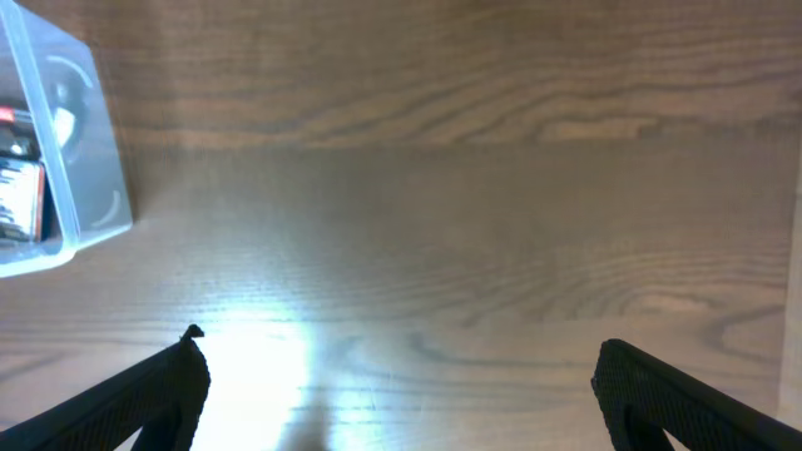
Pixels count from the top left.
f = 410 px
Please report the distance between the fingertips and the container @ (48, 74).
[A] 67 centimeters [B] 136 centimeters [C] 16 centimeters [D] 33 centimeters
[D]
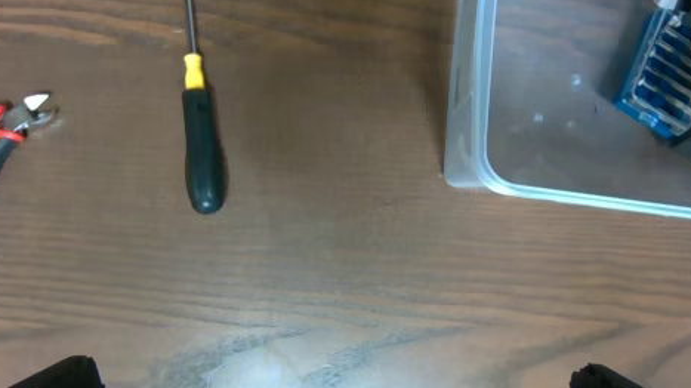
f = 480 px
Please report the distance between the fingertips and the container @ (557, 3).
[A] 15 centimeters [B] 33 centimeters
[B]
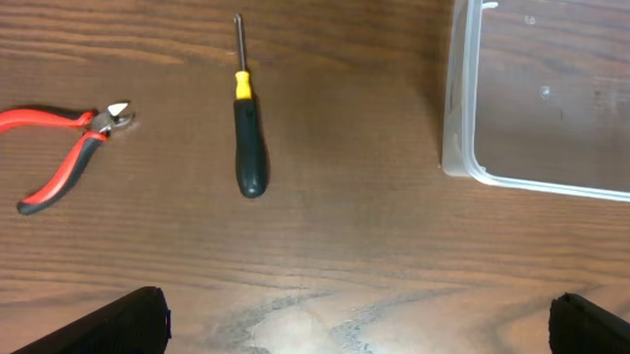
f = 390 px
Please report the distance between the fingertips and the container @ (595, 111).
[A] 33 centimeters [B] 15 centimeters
[A]
